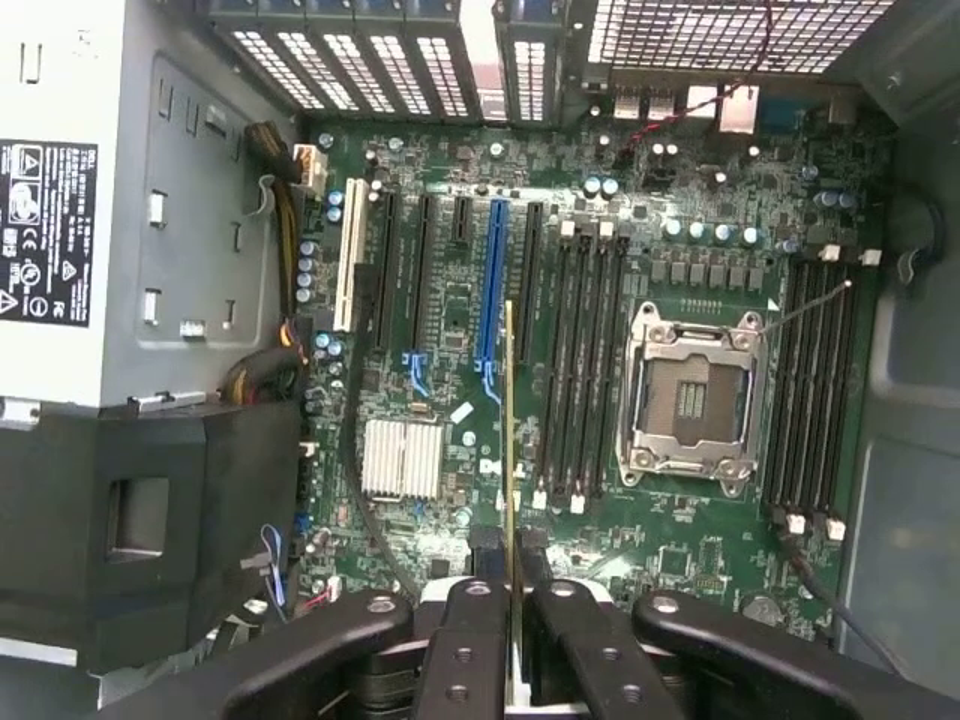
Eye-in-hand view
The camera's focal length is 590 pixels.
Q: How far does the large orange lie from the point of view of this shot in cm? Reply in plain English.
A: This image doesn't seem to have a large orange in it.
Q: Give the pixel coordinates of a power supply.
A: (75, 195)
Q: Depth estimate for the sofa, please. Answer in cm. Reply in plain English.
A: I can't spot any sofa.
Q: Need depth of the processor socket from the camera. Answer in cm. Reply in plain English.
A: The processor socket sits 32.5 cm from the camera.
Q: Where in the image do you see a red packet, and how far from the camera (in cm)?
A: This photo doesn't show any red packet.
